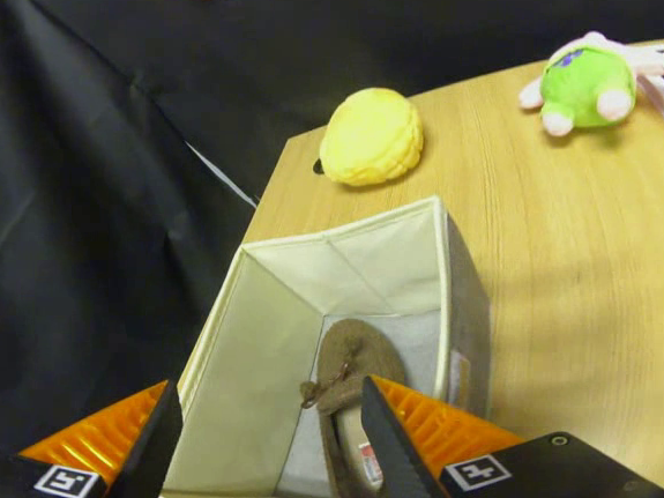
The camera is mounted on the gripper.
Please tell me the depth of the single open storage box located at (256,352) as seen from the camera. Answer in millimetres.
322
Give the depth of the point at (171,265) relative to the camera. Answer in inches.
39.0
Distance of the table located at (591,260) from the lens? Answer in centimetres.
31.1
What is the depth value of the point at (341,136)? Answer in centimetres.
51.7
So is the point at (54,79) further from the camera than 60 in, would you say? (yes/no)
no
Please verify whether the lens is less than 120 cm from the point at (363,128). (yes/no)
yes
